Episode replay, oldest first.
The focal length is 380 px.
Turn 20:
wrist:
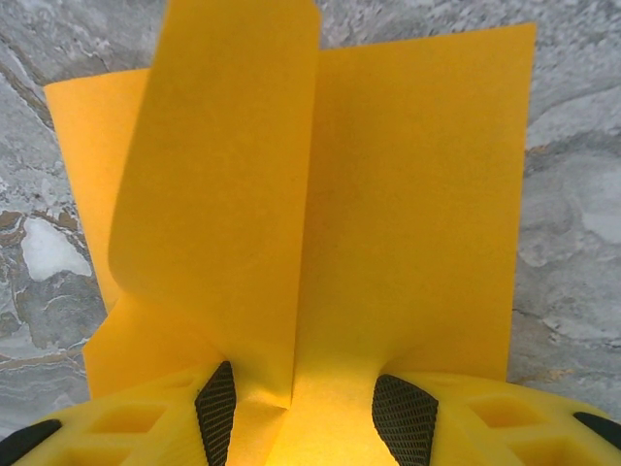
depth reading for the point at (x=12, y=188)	0.09 m
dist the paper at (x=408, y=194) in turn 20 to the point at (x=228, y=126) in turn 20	0.04 m
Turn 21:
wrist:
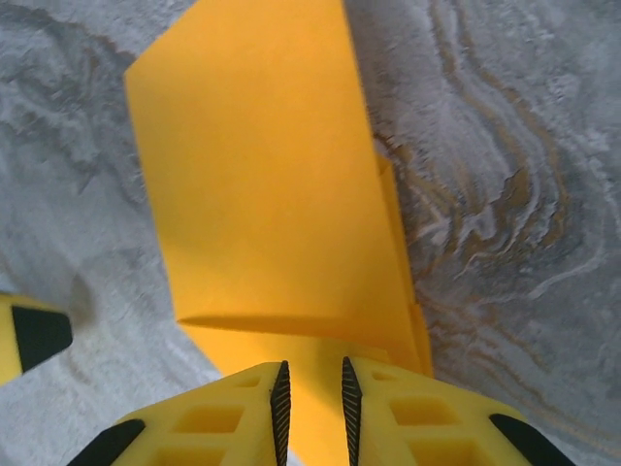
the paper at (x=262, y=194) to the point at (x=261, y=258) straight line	0.02 m
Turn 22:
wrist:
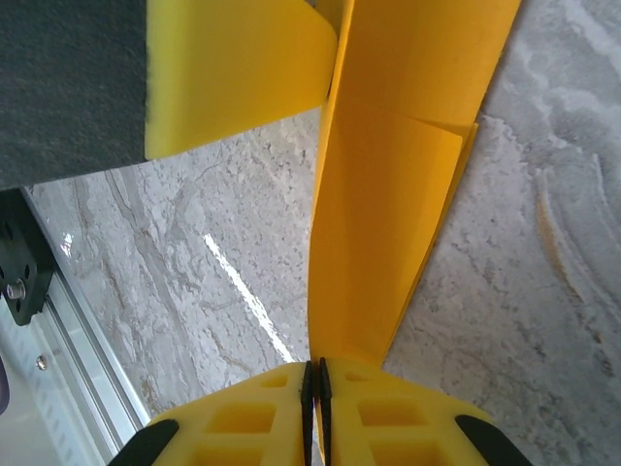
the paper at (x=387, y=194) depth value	0.09 m
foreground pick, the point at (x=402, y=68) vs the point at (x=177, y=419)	the point at (x=177, y=419)
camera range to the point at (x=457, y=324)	0.09 m
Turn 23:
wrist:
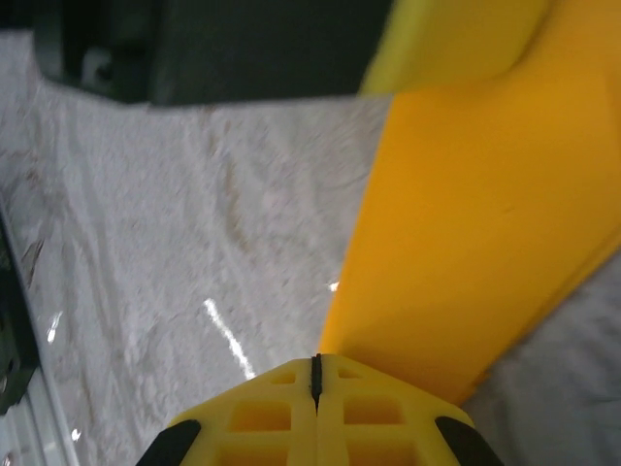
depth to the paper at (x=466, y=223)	0.08 m
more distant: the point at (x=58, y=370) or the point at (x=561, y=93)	the point at (x=58, y=370)
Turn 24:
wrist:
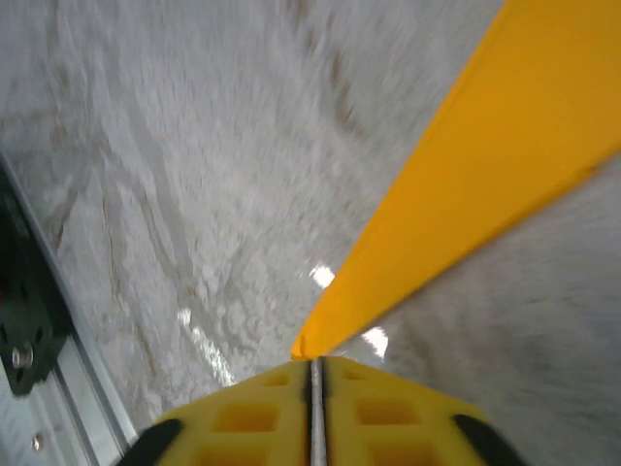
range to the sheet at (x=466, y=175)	0.10 m
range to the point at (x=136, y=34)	0.20 m
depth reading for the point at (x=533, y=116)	0.09 m
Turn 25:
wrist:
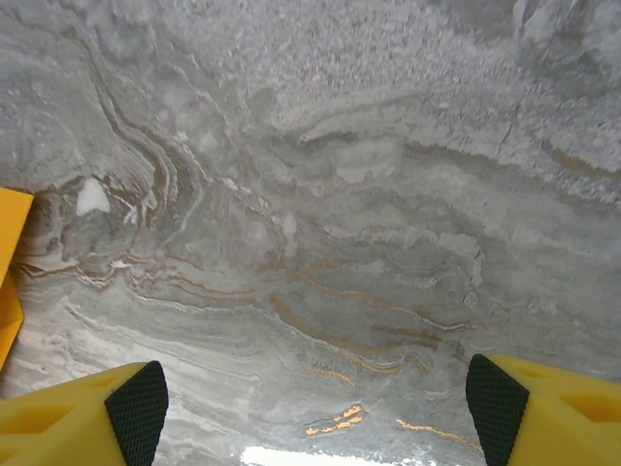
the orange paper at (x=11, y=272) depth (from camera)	0.20 m
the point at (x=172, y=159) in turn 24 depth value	0.17 m
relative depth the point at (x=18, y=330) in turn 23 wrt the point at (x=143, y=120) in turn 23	0.07 m
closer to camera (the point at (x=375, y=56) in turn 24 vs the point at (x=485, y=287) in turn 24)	the point at (x=485, y=287) in turn 24
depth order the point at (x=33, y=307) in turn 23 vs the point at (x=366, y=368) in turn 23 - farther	the point at (x=33, y=307) in turn 23
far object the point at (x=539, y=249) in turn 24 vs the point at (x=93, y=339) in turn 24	the point at (x=93, y=339) in turn 24
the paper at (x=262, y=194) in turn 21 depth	0.12 m
